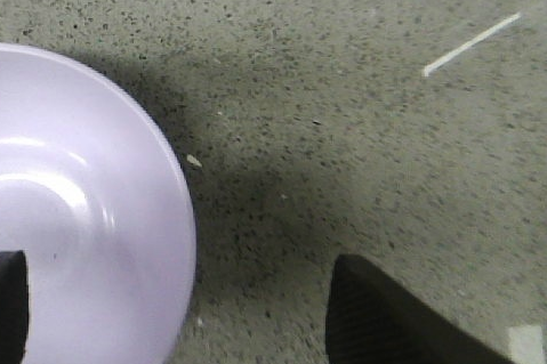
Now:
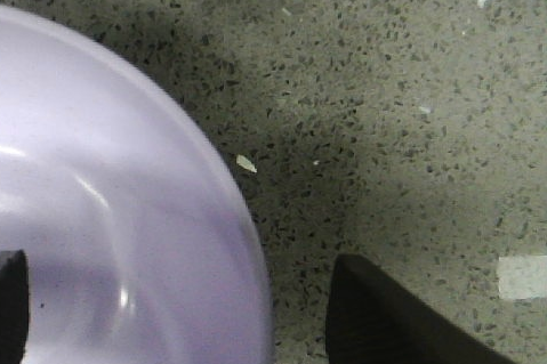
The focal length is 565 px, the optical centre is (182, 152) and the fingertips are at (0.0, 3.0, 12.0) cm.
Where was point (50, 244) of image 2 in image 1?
[60, 214]
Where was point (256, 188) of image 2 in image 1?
[201, 177]
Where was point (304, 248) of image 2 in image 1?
[237, 219]
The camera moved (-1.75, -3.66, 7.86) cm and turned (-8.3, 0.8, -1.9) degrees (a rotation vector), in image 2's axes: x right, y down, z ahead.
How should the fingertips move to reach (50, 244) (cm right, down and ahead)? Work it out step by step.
In image 1: (60, 214)
Lens distortion: small
Without the rotation = (60, 214) rotated by (8.3, -0.8, 1.9) degrees = (52, 128)
Shift in y = 128 − 244 = -116 px
Pixels from centre = 128 − 152 = -24 px
Depth = (focal length × move down − pixels from centre × move ahead) / shift = (565 × (-3.66) − (-24) × 7.86) / (-116) = (-2067.9 − (-188.64)) / (-116) = -1879.26 / (-116) = 16.2 cm
Right of the camera = (x − centre x) × depth / focal length = (50 − 182) × 16.2 / 565 = -3.8 cm
Down from the camera = (y − centre y) × depth / focal length = (244 − 152) × 16.2 / 565 = 2.6 cm
Offset = (right, down, depth) − fingertips = (-3.8, 2.6, 16.2) − (0.0, 3.0, 12.0) = (-3.8, -0.4, 4.2) cm
Between the fingers? no
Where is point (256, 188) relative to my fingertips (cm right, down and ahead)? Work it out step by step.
In image 1: (201, 177)
Lens distortion: small
Without the rotation = (201, 177) rotated by (8.3, -0.8, 1.9) degrees = (194, 95)
Shift in y = 95 − 188 = -93 px
Pixels from centre = 95 − 152 = -57 px
Depth = (focal length × move down − pixels from centre × move ahead) / shift = (565 × (-3.66) − (-57) × 7.86) / (-93) = (-2067.9 − (-448.02)) / (-93) = -1619.88 / (-93) = 17.4 cm
Right of the camera = (x − centre x) × depth / focal length = (256 − 182) × 17.4 / 565 = 2.3 cm
Down from the camera = (y − centre y) × depth / focal length = (188 − 152) × 17.4 / 565 = 1.1 cm
Offset = (right, down, depth) − fingertips = (2.3, 1.1, 17.4) − (0.0, 3.0, 12.0) = (2.3, -1.9, 5.4) cm
Between the fingers? no
